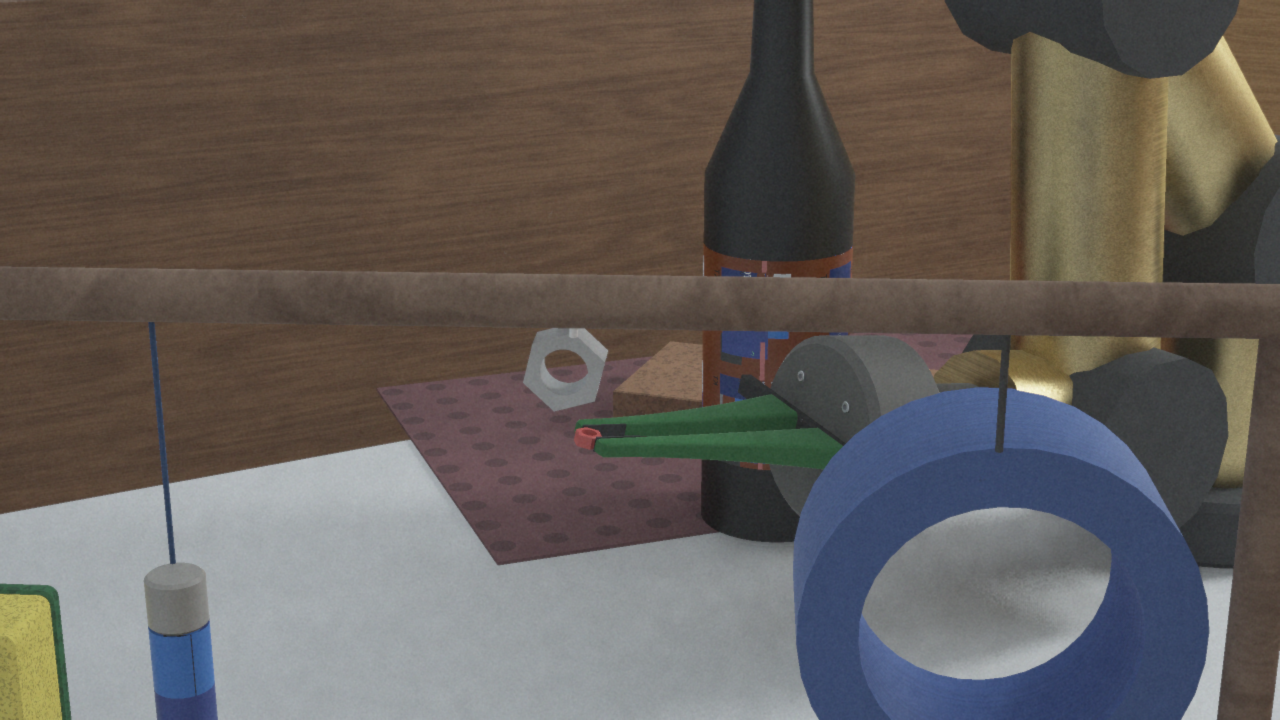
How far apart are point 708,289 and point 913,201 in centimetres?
123.8

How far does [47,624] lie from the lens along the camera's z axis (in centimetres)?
52.2

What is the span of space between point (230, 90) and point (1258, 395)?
39.57 inches

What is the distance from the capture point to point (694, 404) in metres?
1.063

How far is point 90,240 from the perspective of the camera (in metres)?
1.305

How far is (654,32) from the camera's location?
148.1 centimetres

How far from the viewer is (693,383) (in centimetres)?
109.1

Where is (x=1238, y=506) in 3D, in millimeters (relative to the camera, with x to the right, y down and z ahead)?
(297, 73, 891)

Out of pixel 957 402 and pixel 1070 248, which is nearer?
pixel 957 402

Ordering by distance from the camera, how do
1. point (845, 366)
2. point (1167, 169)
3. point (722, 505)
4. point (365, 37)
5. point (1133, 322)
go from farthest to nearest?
point (365, 37) > point (722, 505) > point (1167, 169) > point (845, 366) > point (1133, 322)

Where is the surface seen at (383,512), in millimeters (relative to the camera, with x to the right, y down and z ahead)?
(-139, 82, 972)

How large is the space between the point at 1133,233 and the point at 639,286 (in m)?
0.418

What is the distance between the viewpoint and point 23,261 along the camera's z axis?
1.286 metres

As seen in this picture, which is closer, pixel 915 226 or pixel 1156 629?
pixel 1156 629

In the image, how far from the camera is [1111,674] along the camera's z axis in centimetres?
50.0

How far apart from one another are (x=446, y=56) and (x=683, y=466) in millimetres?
505

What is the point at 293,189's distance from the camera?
1.369 meters

